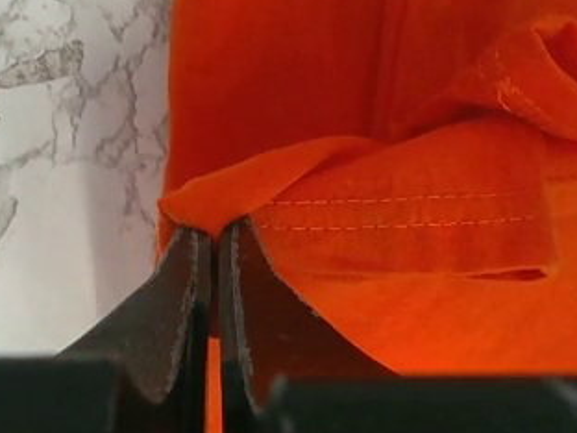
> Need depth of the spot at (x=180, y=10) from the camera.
19.8 centimetres.
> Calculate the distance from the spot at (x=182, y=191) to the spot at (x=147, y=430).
10.2 centimetres.
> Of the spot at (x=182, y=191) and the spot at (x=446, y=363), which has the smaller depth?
The spot at (x=182, y=191).
